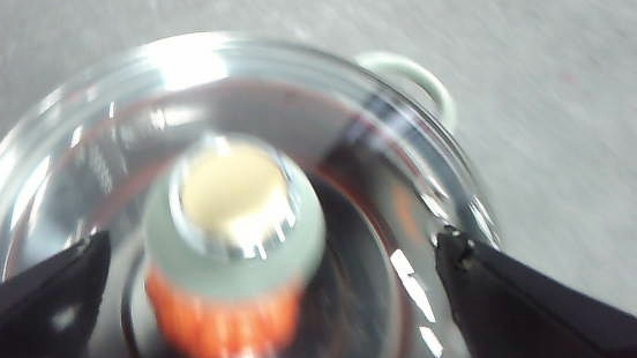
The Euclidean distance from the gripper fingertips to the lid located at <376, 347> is 5.2 centimeters.
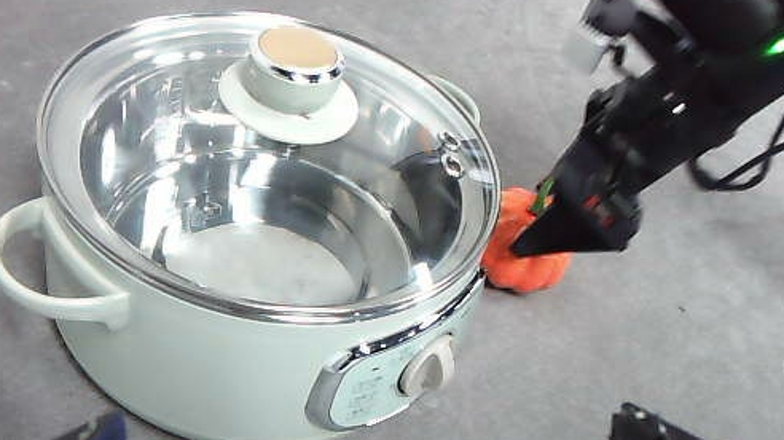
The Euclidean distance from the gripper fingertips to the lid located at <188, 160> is 36.5 centimeters.
